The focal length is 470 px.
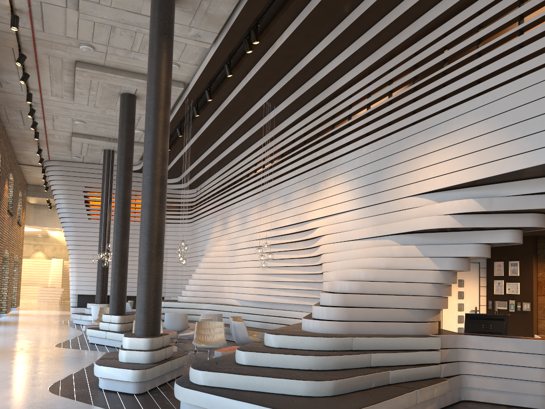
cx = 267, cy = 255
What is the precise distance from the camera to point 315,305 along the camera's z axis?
6.63 meters

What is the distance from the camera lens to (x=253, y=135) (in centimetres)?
1228

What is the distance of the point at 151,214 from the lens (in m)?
6.99

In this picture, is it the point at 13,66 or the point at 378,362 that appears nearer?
the point at 378,362

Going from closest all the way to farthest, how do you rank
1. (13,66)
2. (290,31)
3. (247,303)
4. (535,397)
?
1. (535,397)
2. (290,31)
3. (13,66)
4. (247,303)

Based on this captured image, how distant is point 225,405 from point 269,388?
0.50 metres

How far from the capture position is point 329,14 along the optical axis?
7.32m

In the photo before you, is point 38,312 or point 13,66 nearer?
point 13,66

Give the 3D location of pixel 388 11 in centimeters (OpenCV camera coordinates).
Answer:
(179, -358, 691)

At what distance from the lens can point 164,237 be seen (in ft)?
23.4

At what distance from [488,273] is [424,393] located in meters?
4.37

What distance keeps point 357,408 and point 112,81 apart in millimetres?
9277

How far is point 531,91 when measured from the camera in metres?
5.10

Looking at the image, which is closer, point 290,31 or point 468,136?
point 468,136

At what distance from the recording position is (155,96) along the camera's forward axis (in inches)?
280

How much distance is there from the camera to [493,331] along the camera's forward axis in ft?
22.6

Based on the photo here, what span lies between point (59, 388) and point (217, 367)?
2.62 metres

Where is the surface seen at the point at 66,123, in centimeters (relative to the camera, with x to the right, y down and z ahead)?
(-601, -393, 1405)

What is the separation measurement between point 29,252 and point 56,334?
27.1m

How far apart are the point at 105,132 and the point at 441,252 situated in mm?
11845

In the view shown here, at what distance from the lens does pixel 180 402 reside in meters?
5.47

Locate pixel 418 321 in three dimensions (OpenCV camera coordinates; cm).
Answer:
(208, 91, 645)

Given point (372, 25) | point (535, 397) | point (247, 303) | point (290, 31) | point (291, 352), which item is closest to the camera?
point (291, 352)
